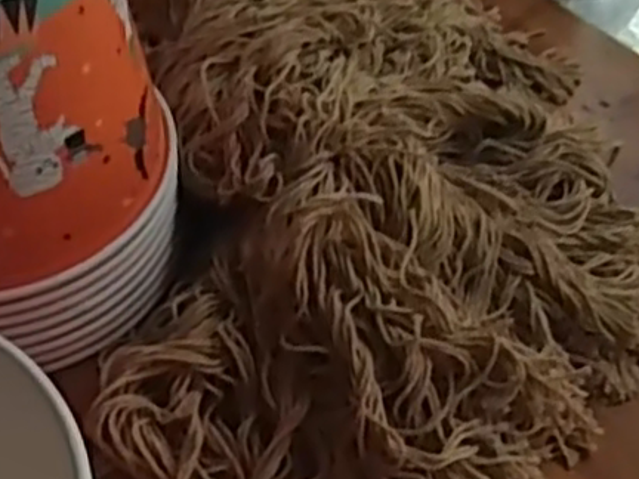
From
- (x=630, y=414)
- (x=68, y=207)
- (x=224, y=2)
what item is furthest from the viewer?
(x=224, y=2)

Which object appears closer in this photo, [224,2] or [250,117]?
[250,117]

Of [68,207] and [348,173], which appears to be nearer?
[68,207]

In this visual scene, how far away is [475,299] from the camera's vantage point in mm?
412

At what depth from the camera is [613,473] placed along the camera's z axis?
39.4cm

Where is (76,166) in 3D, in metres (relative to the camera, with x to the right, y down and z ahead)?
(-0.090, -0.027, 0.359)

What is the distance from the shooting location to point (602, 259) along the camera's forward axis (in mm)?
441

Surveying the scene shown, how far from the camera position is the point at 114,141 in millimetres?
374

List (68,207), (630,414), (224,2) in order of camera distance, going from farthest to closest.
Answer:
(224,2)
(630,414)
(68,207)

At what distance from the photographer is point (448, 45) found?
523 mm

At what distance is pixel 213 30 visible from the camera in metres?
0.473

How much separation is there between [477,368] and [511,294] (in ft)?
0.183

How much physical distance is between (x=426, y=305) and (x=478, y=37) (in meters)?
0.226

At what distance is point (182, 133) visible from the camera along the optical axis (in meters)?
0.444

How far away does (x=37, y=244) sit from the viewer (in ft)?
1.217

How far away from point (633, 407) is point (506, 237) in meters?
0.097

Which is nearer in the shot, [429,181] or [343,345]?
[343,345]

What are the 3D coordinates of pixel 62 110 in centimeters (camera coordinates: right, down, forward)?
(-9.1, -4.5, 34.3)

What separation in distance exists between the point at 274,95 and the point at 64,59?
0.121m

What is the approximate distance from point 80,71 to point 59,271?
0.280 feet

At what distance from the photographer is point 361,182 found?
423 millimetres

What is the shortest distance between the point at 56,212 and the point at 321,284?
10.7 centimetres

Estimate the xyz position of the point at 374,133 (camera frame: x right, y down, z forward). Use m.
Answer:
(0.026, -0.048, 0.436)
